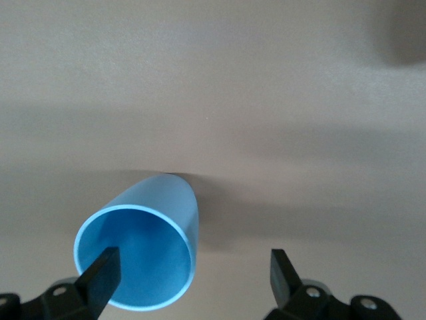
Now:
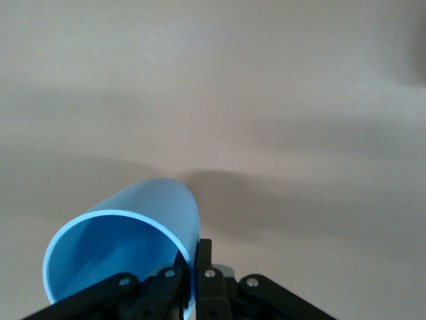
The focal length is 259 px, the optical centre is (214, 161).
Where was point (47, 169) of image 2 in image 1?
[5, 169]
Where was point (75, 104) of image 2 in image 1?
[31, 98]
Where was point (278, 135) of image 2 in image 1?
[243, 123]
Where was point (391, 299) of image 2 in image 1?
[370, 292]
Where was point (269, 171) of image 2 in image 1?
[236, 161]
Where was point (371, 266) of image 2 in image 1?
[348, 258]
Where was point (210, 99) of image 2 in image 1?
[171, 89]
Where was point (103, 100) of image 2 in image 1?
[60, 93]
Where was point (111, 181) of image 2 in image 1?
[73, 179]
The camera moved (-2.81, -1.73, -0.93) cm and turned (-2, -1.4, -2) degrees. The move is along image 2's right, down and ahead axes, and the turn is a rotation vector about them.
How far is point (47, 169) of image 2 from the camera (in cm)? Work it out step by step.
Same point in image 1: (5, 169)
Lens distortion: small
Corrected for the turn = (5, 169) rotated by (2, 1.4, 2) degrees = (15, 153)
Disparity in x = 15 - 47 = -32 px
Pixels from centre = 15 - 214 = -199 px
Depth = (focal length * move right - pixels from centre * move ahead) / disparity = (259 * (-2.81) - (-199) * (-0.93)) / (-32) = (-727.79 - 185.07) / (-32) = -912.86 / (-32) = 28.5 cm
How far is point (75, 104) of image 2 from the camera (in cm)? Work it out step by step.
Same point in image 1: (31, 98)
Lens distortion: small
Corrected for the turn = (31, 98) rotated by (2, 1.4, 2) degrees = (41, 83)
Disparity in x = 41 - 75 = -34 px
Pixels from centre = 41 - 214 = -173 px
Depth = (focal length * move right - pixels from centre * move ahead) / disparity = (259 * (-2.81) - (-173) * (-0.93)) / (-34) = (-727.79 - 160.89) / (-34) = -888.68 / (-34) = 26.1 cm
